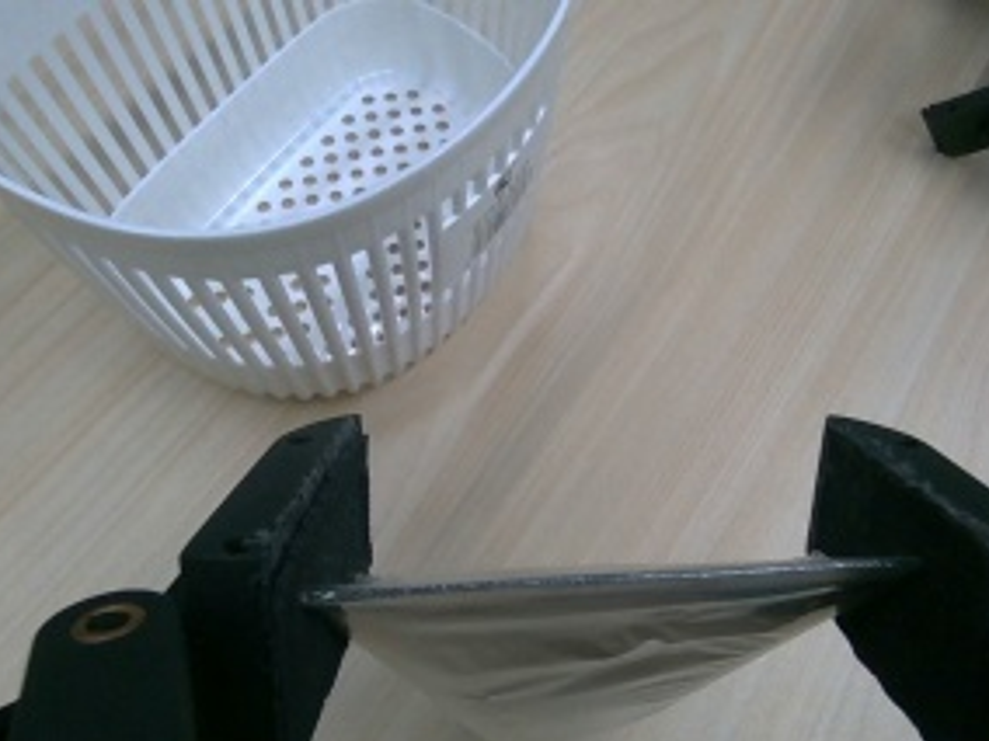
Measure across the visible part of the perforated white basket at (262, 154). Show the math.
True size ≈ 12.7 cm
Edges: (5, 198), (531, 198)
Apparent size = 531 − 5 = 526 px
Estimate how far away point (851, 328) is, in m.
0.265
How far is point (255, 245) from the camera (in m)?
0.151
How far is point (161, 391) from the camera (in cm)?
24.1
